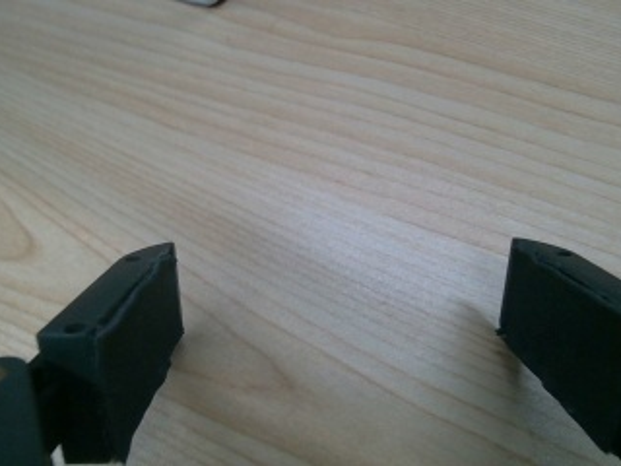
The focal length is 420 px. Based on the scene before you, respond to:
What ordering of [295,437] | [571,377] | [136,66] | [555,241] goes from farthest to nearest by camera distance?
[136,66]
[555,241]
[295,437]
[571,377]

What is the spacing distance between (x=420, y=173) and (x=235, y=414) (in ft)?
0.28

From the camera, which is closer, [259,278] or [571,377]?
[571,377]

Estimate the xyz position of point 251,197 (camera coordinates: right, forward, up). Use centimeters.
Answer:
(-1.8, 12.5, 1.1)

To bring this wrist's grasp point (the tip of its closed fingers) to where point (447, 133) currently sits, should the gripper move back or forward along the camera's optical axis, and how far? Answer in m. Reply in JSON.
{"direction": "forward", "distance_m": 0.027}

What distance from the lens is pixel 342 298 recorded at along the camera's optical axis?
11.0 cm

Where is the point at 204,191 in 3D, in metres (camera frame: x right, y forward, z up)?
(-0.032, 0.126, 0.013)

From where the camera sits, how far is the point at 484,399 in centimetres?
9.7

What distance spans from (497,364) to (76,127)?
14.5cm

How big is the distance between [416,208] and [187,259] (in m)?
0.07

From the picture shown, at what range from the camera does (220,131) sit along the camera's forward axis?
5.46 inches

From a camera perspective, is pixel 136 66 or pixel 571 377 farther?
pixel 136 66

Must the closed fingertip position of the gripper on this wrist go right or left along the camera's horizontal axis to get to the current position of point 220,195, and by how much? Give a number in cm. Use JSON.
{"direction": "left", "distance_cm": 3.5}

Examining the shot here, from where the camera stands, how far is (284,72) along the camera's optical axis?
0.504ft

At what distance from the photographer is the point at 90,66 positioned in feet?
0.51

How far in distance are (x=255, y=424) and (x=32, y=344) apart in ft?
0.19

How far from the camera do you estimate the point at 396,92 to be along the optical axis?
14.9cm

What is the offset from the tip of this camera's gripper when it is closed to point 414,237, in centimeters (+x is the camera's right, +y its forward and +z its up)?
(2.2, 0.6, 0.5)

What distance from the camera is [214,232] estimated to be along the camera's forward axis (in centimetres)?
11.9

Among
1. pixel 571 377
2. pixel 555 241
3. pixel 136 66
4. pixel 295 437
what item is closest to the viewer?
pixel 571 377

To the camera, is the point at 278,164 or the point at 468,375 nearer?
the point at 468,375

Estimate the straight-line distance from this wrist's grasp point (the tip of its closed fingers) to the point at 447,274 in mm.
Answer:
29

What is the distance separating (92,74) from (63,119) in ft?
0.07

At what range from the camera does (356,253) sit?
116 millimetres

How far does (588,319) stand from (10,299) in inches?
5.07

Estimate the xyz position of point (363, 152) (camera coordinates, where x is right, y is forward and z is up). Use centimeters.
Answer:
(1.7, 13.5, 2.6)

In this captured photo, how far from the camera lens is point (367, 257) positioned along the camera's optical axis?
11.6 centimetres
